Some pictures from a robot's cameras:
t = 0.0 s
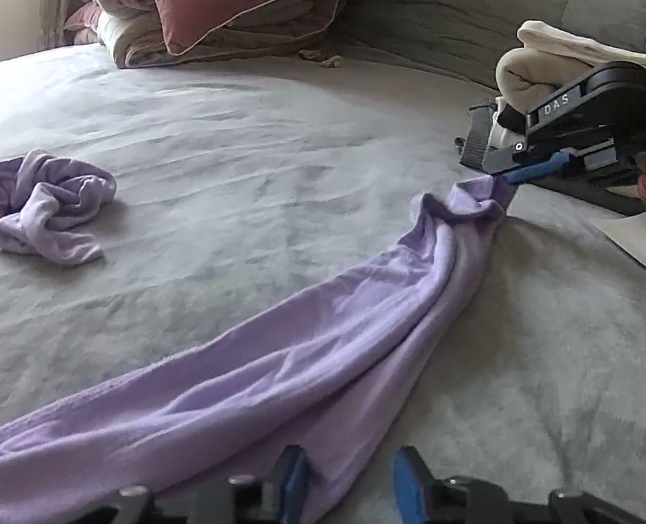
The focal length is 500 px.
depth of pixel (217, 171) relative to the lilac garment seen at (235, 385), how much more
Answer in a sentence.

My estimate is 211 mm.

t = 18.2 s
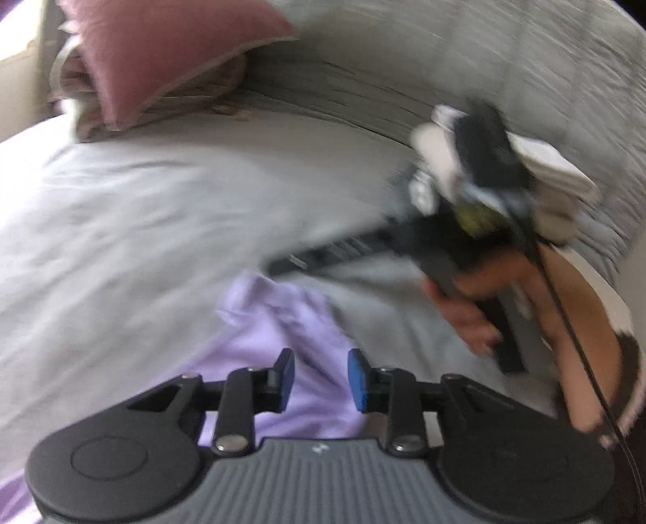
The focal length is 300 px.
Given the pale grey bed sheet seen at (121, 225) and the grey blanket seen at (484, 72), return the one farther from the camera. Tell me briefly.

Farther: the grey blanket

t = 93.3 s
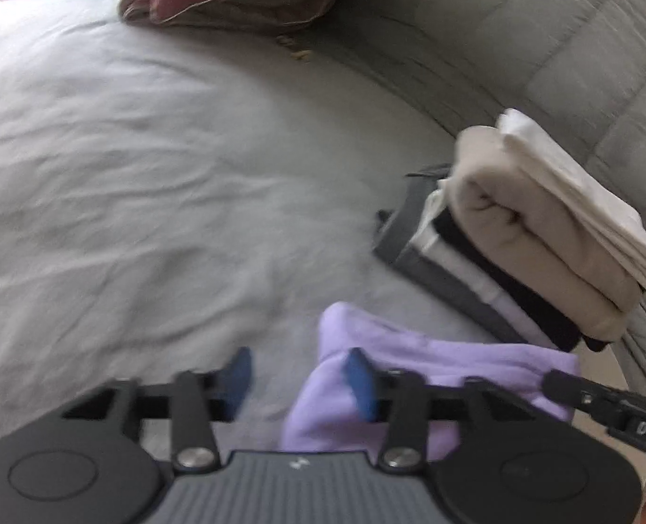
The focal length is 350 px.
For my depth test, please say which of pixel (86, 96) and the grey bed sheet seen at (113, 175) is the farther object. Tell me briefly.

Looks like pixel (86, 96).

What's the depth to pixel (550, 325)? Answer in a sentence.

It's 226 mm away.

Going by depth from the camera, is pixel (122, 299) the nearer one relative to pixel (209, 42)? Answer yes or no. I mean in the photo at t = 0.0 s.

Yes

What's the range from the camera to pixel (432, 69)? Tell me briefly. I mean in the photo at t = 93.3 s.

About 574 mm.

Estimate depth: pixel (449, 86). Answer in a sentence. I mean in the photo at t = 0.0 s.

Pixel (449, 86) sits about 756 mm away.

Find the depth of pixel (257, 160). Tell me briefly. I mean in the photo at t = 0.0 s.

Roughly 416 mm.

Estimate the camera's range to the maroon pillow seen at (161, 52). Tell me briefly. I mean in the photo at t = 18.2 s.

370 mm from the camera.

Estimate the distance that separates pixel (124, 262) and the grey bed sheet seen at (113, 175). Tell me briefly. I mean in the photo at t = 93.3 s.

About 84 mm apart.

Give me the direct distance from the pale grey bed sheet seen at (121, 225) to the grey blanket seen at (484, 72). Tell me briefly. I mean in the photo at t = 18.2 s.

Just about 658 mm.

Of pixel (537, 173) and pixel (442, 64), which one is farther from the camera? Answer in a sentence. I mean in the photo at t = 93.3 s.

That would be pixel (442, 64).

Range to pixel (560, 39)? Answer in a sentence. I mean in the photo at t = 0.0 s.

I'd say 375 mm.

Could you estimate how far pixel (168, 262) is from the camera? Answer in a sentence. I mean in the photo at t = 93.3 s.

The camera is 191 mm from pixel (168, 262).

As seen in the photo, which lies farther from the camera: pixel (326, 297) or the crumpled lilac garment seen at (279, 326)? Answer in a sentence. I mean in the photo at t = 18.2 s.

My answer is pixel (326, 297).

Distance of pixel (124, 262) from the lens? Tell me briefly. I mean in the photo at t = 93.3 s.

About 178 mm.

